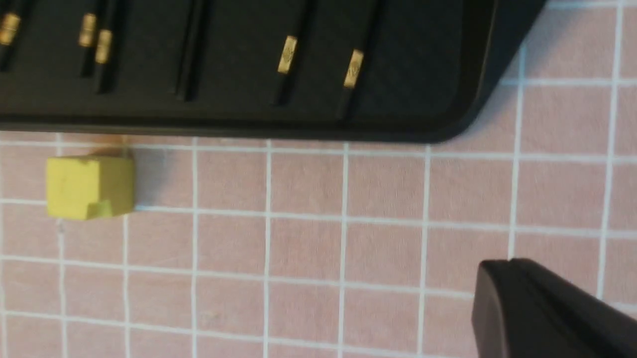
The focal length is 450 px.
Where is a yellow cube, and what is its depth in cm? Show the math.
Position in the image: (89, 186)
Endpoints: (90, 155), (90, 219)
Size in pixels = 219 - 155 = 64 px
Real size ≈ 4.0 cm
Distance = focal length × real size / size in pixels = 450 × 4.0 / 64 = 28.1 cm
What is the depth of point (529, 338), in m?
0.078
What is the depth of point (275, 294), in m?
0.304
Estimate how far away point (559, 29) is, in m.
0.262
